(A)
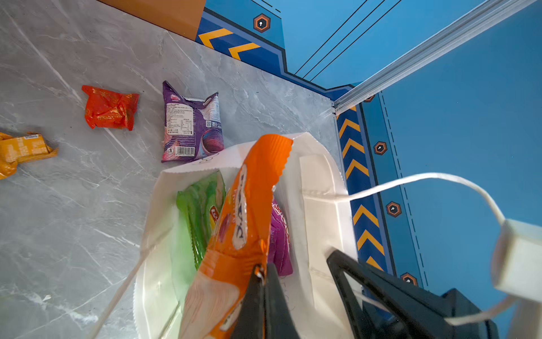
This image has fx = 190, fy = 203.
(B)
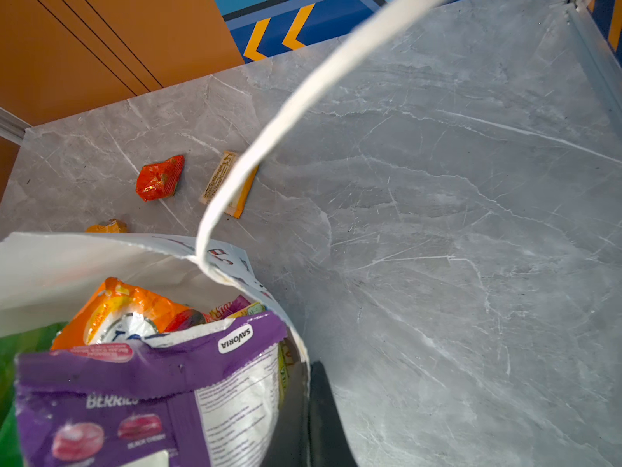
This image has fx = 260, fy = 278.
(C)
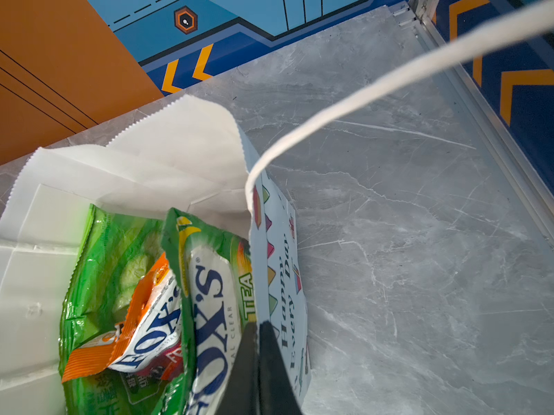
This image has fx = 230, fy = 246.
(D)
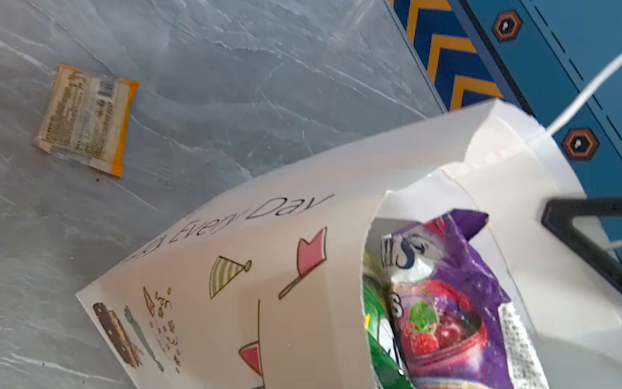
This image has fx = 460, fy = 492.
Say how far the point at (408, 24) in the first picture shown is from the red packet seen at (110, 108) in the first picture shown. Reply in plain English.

Measured point to point, the point at (408, 24) in the first picture shown and the red packet seen at (110, 108) in the first picture shown are 72.4 cm apart.

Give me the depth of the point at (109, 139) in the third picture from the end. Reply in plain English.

Along the camera's viewing axis, the point at (109, 139) in the third picture from the end is 55.0 cm out.

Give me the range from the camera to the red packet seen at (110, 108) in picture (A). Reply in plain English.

As far as I can tell, the red packet seen at (110, 108) in picture (A) is 33.1 cm from the camera.

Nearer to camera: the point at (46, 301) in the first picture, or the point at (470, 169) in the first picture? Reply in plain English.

Of the point at (46, 301) in the first picture and the point at (470, 169) in the first picture, the camera is closer to the point at (46, 301) in the first picture.

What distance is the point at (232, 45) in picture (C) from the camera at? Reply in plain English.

Looking through the camera, the point at (232, 45) in picture (C) is about 49.0 cm away.

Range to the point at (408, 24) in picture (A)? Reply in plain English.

The camera's distance to the point at (408, 24) in picture (A) comes out to 50.5 cm.

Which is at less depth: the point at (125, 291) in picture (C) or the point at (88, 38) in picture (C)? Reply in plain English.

For the point at (125, 291) in picture (C) versus the point at (88, 38) in picture (C), closer to the camera is the point at (125, 291) in picture (C).

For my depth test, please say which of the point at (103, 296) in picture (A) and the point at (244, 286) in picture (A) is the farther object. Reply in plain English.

Of the point at (103, 296) in picture (A) and the point at (244, 286) in picture (A), the one sitting further away is the point at (103, 296) in picture (A).

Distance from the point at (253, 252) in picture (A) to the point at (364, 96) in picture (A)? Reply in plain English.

The real-world distance between the point at (364, 96) in picture (A) and the point at (253, 252) in picture (A) is approximately 79.6 cm.

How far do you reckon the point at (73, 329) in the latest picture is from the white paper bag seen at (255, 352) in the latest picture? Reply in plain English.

The distance separating the point at (73, 329) in the latest picture and the white paper bag seen at (255, 352) in the latest picture is roughly 25.8 cm.

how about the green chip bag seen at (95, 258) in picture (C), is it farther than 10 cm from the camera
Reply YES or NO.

YES.

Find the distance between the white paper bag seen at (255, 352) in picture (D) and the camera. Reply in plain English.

The camera sees the white paper bag seen at (255, 352) in picture (D) at a depth of 16.8 cm.

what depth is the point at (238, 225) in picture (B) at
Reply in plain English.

The depth of the point at (238, 225) in picture (B) is 41.6 cm.

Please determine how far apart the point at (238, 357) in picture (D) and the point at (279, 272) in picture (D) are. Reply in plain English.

Taking depth into account, the point at (238, 357) in picture (D) and the point at (279, 272) in picture (D) are 4.4 cm apart.

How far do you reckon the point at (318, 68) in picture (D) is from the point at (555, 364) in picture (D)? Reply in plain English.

The real-world distance between the point at (318, 68) in picture (D) and the point at (555, 364) in picture (D) is approximately 44.4 cm.

